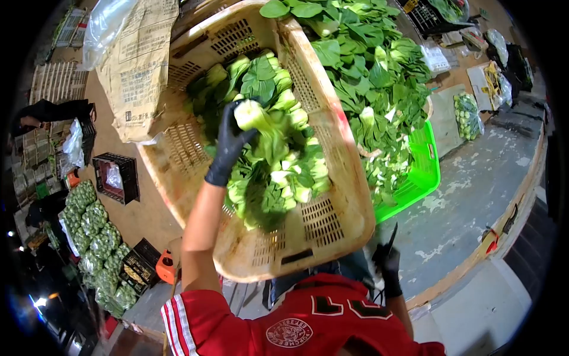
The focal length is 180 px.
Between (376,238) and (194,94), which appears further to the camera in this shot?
(376,238)

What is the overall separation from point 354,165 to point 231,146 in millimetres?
250

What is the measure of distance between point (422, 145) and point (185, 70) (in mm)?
1288

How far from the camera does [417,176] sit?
3.364 ft

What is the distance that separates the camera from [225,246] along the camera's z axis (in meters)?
0.540

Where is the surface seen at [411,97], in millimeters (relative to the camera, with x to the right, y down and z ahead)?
(552, -345, 579)

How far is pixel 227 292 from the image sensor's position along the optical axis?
1.127 m

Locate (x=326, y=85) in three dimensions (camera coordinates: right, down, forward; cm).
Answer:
(8.6, -17.9, 31.3)

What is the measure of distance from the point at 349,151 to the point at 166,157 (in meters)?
0.480

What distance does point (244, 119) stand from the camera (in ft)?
0.904

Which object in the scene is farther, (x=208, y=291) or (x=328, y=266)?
(x=328, y=266)

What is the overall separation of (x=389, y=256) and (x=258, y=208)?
1.544 feet

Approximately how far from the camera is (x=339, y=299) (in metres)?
0.235

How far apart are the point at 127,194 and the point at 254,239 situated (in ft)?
4.752

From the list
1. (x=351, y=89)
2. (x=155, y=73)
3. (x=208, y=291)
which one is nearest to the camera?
(x=208, y=291)

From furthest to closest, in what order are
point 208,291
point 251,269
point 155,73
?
point 251,269 > point 155,73 > point 208,291

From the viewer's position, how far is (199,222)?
0.327 meters

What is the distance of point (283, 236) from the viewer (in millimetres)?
619

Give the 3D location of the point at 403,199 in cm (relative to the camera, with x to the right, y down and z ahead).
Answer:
(77.0, 13.9, 97.5)

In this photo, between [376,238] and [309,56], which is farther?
[376,238]

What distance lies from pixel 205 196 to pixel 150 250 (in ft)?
6.527

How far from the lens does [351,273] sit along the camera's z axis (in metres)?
0.415

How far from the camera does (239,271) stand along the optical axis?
0.525m
